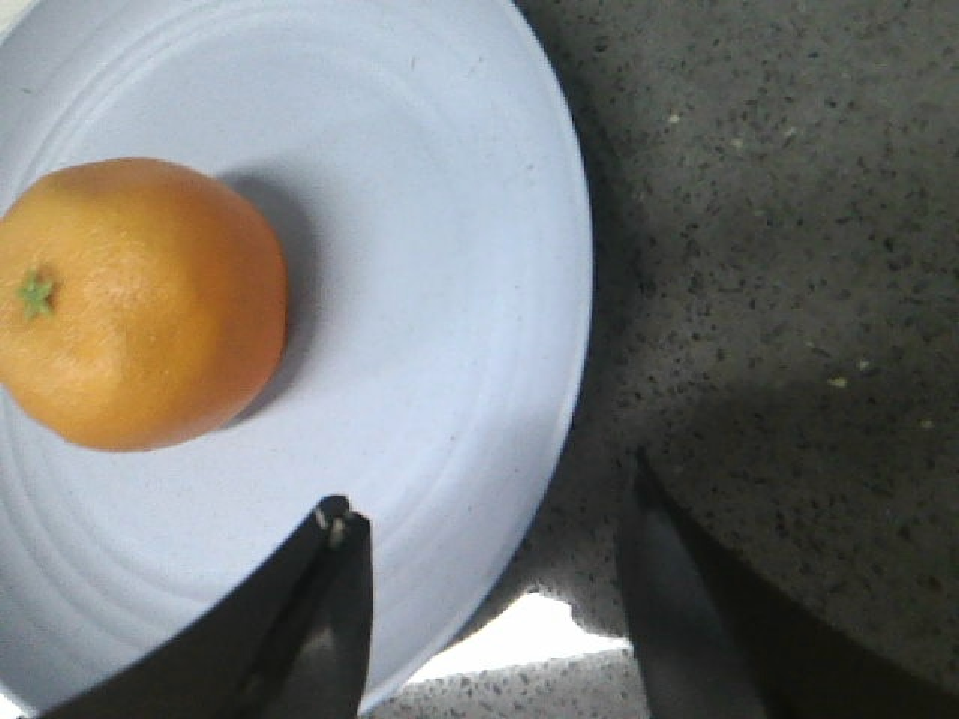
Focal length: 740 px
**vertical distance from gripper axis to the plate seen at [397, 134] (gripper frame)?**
53 mm up

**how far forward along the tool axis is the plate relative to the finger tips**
116 mm

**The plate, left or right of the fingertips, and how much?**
25 mm left

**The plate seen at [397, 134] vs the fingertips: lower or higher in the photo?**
higher

